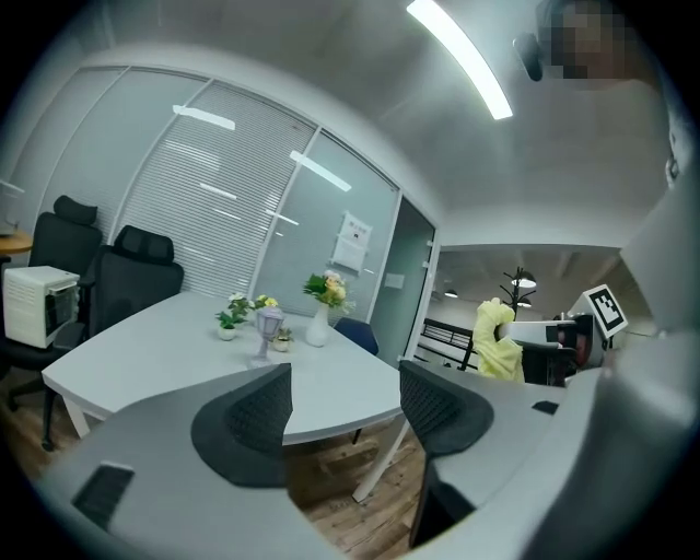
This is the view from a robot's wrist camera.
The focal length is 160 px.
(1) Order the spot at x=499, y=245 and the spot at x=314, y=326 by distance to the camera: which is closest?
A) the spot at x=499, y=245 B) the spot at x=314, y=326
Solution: B
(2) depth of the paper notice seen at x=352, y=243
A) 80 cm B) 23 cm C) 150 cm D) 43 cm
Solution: C
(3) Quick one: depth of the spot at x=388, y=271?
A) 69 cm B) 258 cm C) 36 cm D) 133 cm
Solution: B
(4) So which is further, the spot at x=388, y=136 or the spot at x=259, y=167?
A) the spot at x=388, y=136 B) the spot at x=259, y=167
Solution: A
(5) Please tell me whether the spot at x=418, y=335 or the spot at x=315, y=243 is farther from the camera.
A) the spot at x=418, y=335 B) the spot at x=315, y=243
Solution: A
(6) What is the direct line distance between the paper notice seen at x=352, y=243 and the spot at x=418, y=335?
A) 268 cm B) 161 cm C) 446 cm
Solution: B
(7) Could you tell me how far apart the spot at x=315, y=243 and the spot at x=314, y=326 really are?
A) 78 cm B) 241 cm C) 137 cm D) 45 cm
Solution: A
